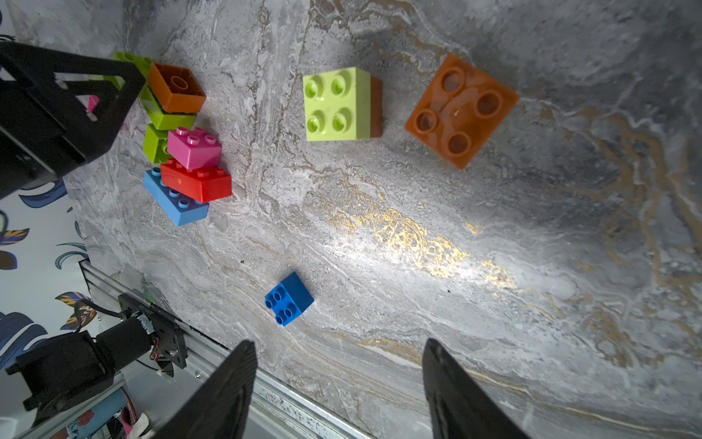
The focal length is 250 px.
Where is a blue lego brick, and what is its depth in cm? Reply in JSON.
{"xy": [186, 211], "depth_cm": 24.5}
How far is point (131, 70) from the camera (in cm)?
20.2
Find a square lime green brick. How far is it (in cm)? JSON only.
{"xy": [337, 92], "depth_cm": 12.3}
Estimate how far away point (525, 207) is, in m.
0.129
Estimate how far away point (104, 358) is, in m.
0.358
